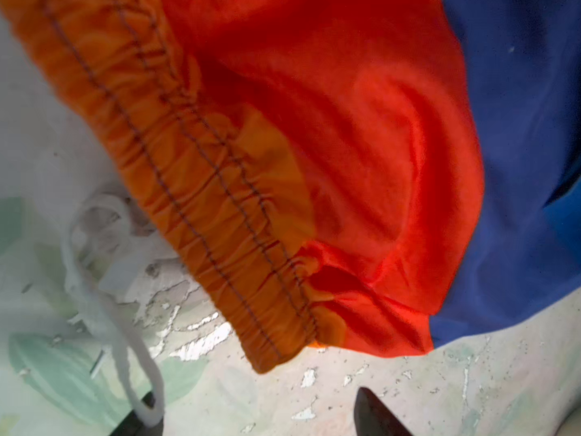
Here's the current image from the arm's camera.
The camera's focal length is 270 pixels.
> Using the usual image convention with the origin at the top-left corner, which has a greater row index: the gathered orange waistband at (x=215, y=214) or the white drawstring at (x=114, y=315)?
The white drawstring
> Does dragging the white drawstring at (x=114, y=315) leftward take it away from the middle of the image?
Yes
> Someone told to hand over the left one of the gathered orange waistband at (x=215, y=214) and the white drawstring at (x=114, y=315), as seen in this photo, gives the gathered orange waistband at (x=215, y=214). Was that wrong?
Yes
